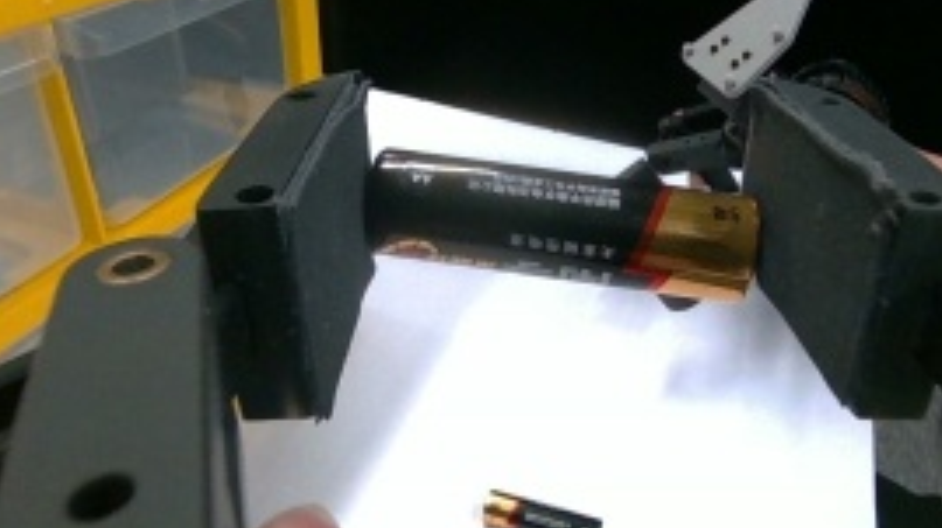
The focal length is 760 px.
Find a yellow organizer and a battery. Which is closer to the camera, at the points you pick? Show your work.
Yellow organizer: at (47, 19), depth ≈ 22.8 cm
Battery: at (474, 211), depth ≈ 11.5 cm
Comparison: 11.5 < 22.8
Closer to the camera: battery
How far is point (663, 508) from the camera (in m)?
0.330
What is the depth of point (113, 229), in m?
0.276
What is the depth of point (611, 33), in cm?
124.8
